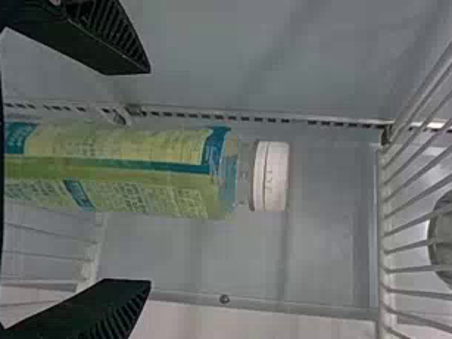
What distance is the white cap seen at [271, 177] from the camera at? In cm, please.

16.5 cm.

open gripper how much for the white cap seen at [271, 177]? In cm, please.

1.8 cm.

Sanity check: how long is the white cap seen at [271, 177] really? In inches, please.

1.4 in.

